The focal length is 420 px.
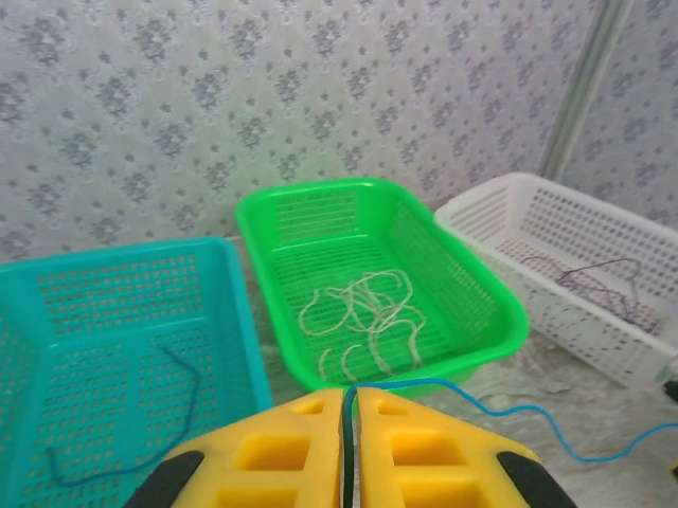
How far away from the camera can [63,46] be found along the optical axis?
1.563ft

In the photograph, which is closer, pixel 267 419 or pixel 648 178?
pixel 267 419

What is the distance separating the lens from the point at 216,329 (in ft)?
1.682

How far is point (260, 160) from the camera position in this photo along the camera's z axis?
65.7cm

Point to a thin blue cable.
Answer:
(529, 409)

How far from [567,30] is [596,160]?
0.854 feet

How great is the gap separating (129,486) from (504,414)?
1.240 ft

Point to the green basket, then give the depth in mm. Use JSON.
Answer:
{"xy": [498, 307], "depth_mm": 466}

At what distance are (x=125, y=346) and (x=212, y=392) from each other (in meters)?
0.130

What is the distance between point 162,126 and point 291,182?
21.8 cm

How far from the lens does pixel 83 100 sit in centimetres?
51.4

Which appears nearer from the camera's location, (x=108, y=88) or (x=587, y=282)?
(x=108, y=88)

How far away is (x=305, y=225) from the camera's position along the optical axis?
2.148 ft

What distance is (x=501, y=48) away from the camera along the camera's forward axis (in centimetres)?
72.0

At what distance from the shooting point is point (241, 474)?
0.058 meters

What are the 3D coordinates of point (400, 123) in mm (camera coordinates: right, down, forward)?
(99, -230, 725)

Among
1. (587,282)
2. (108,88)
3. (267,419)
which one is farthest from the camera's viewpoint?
(587,282)

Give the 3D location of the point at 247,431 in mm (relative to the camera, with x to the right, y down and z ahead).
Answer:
(-16, 30, 70)

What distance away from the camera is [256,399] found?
13.02 inches
